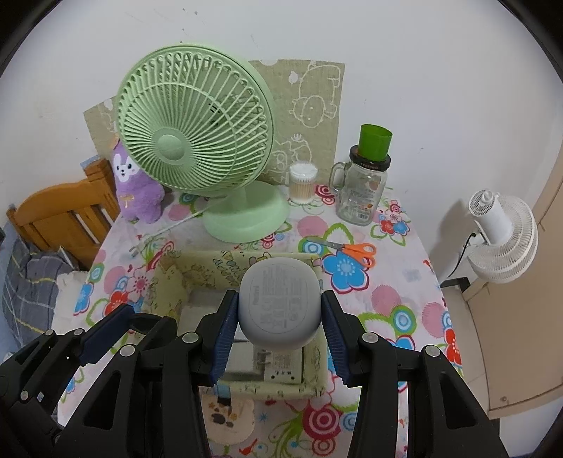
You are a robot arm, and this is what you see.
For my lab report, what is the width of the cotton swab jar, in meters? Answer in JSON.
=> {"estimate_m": 0.052}
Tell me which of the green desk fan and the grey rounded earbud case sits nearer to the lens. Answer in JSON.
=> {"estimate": "grey rounded earbud case"}
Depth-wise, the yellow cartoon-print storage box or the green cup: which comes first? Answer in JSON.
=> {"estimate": "yellow cartoon-print storage box"}
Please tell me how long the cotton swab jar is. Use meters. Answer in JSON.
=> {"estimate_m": 0.089}
